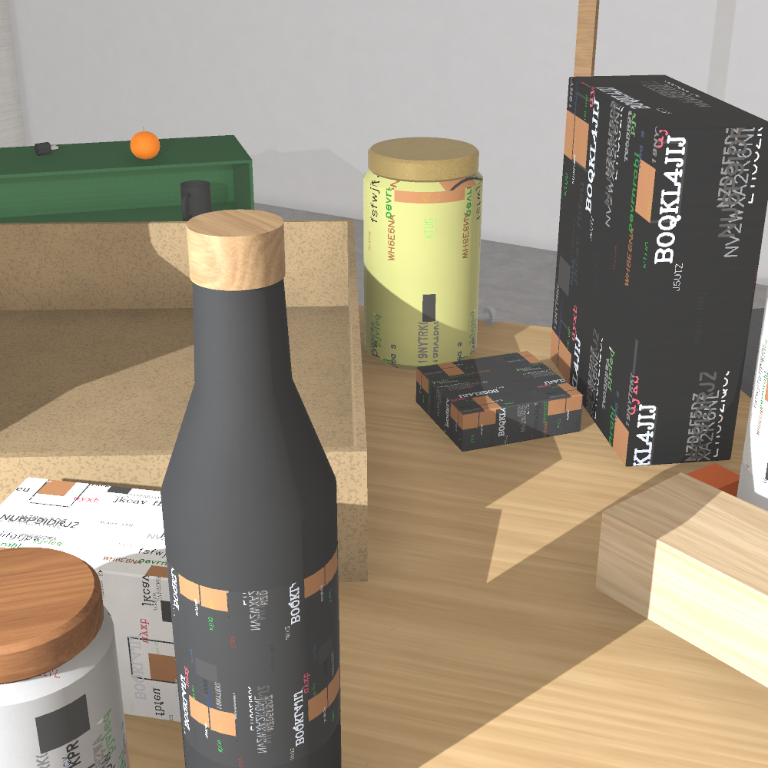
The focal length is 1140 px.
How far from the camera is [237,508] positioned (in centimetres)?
36.2

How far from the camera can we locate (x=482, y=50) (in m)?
4.000

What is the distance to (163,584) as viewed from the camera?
0.454 m

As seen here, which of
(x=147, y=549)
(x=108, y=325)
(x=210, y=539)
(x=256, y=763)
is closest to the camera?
(x=210, y=539)

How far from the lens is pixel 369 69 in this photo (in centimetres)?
425.0

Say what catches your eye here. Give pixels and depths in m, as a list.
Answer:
- box (498,400): 0.715 m

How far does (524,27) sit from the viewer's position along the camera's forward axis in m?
3.895

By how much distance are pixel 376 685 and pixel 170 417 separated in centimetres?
29.9

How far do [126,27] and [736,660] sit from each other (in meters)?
4.689

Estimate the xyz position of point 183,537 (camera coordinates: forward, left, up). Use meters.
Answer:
(0.372, 0.065, -0.050)

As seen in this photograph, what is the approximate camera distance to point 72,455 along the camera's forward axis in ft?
1.784

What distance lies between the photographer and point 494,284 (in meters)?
3.806

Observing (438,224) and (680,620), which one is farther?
(438,224)

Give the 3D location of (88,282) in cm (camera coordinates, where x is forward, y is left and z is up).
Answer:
(92.0, 23.9, 8.2)

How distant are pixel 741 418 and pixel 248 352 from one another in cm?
48.8

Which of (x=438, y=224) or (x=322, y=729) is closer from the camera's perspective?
(x=322, y=729)

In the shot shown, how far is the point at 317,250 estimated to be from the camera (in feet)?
3.009

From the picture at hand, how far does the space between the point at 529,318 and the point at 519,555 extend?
116.38 inches
